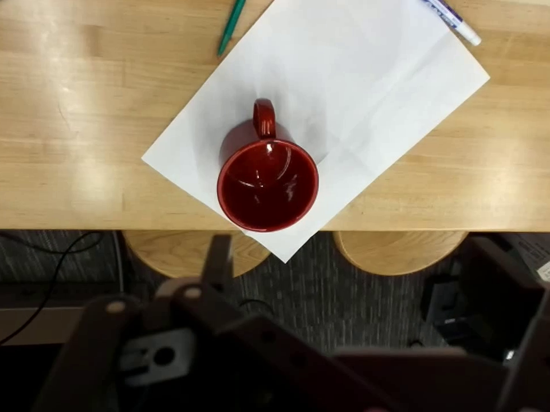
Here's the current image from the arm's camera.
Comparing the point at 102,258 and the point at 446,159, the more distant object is the point at 102,258.
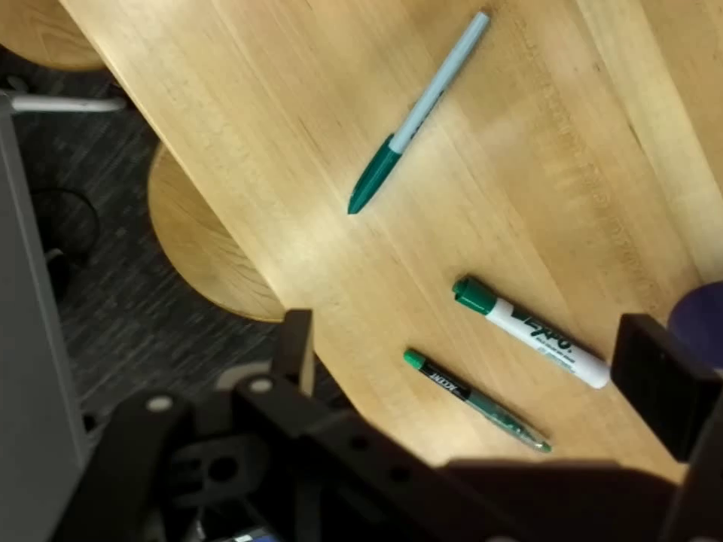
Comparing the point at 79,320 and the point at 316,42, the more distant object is the point at 79,320.
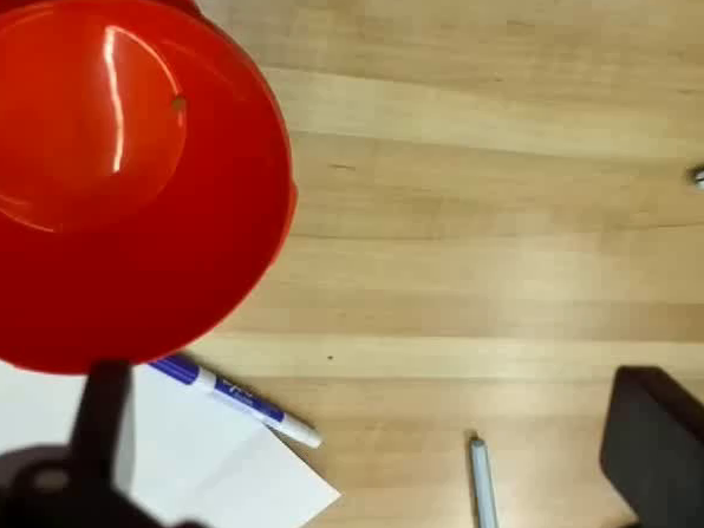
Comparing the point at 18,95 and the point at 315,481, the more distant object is the point at 315,481.
